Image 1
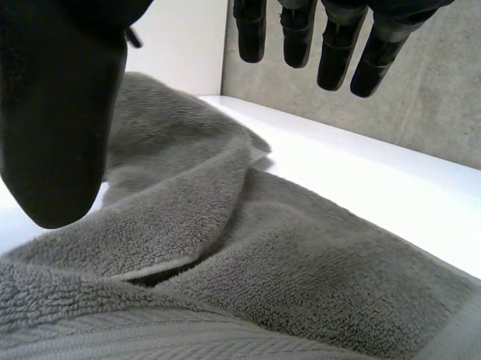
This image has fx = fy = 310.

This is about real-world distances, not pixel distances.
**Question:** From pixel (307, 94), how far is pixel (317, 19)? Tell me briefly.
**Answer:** Around 17.3 cm.

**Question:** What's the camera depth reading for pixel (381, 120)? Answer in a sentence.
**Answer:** I'd estimate 65.9 cm.

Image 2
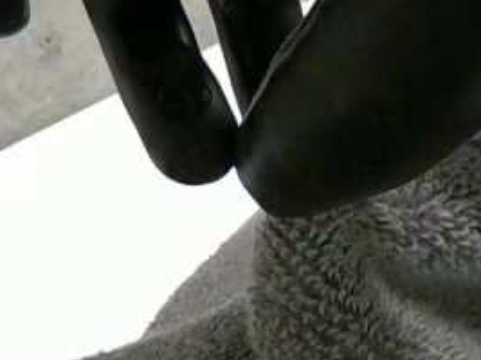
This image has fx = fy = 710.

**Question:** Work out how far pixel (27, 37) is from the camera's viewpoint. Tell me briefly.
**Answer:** Approximately 69.2 cm.

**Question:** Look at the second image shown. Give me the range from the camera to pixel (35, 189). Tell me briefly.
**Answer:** Roughly 53.8 cm.

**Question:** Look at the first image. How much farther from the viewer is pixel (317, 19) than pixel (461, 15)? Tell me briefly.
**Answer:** By about 19.0 cm.

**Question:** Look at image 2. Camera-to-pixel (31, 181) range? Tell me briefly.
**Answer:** Close to 56.1 cm.

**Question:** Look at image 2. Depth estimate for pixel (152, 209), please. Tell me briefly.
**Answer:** 42.6 cm from the camera.

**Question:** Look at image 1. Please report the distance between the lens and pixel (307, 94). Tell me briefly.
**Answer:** 78.1 cm.

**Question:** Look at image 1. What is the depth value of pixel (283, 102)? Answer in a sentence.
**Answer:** It's roughly 84.1 cm from the lens.

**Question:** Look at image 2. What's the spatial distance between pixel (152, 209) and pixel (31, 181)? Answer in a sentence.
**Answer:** That's roughly 17.8 cm.

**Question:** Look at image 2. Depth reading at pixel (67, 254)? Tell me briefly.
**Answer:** Around 40.3 cm.

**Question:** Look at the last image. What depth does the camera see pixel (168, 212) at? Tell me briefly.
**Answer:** Approximately 41.5 cm.

